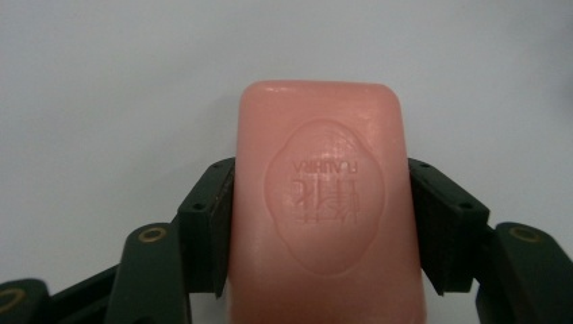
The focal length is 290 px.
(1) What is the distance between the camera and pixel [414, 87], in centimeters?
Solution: approximately 12.8cm
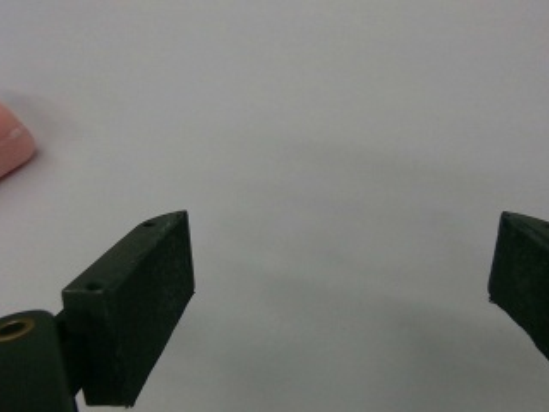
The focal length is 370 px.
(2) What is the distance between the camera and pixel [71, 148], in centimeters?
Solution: approximately 17.4cm
